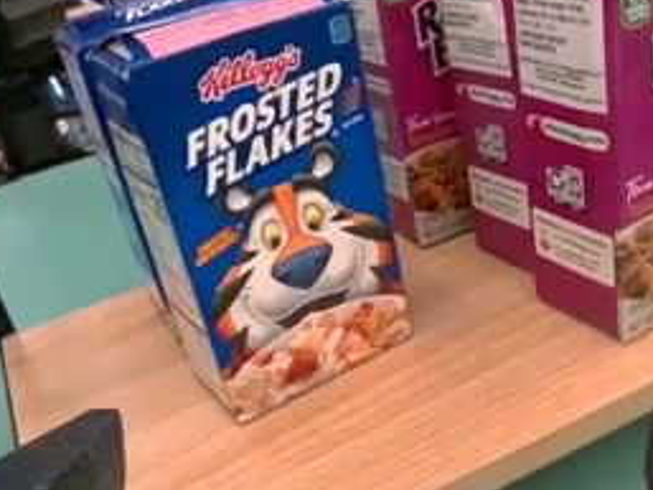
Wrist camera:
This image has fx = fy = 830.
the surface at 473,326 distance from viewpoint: 29.2 cm
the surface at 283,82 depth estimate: 24.2 cm
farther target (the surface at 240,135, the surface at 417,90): the surface at 417,90
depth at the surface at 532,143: 26.9 cm
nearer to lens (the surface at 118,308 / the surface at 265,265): the surface at 265,265
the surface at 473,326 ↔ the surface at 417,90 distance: 9.4 cm
